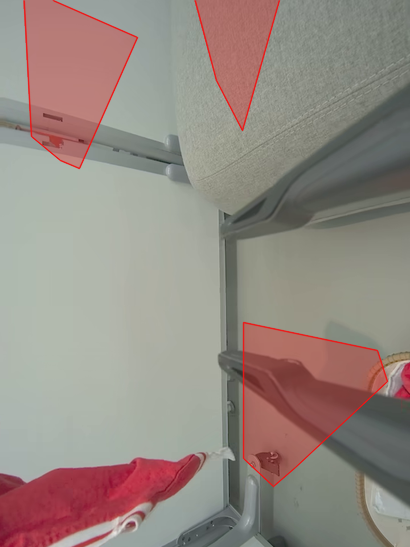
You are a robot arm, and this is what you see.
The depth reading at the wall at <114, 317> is 60.9 cm.
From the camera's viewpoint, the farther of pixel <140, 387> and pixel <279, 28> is pixel <140, 387>.
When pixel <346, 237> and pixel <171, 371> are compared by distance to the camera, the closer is pixel <346, 237>.
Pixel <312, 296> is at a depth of 61.8 cm.
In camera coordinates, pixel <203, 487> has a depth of 70.8 cm.
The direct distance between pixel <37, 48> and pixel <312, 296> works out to 73.8 cm.
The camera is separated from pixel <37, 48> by 55.8 cm.
